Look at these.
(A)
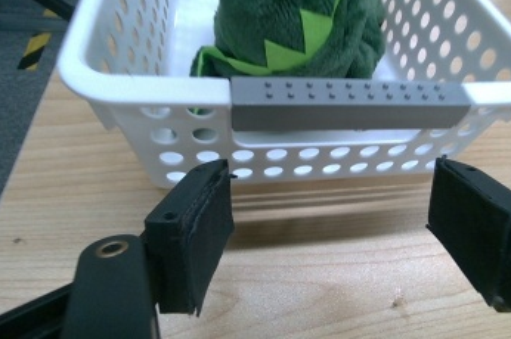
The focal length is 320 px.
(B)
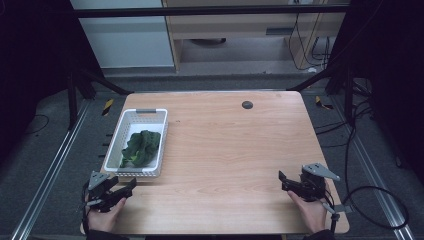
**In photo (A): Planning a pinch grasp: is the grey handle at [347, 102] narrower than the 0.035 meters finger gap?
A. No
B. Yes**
B.

